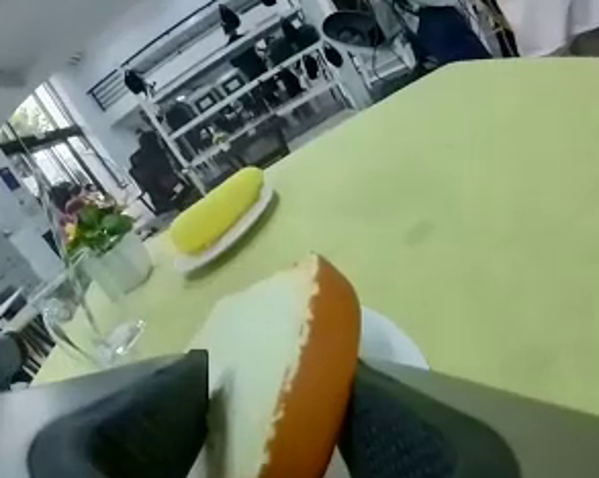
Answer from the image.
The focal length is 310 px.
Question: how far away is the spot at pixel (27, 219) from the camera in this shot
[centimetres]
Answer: Estimated at 399.4 cm.

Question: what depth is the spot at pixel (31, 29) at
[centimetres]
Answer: Somewhere near 208.2 cm.

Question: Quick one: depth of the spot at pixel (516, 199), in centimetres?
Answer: I'd say 19.9 cm.

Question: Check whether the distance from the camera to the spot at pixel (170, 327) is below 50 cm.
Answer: yes

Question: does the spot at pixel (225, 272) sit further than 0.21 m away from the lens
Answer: yes

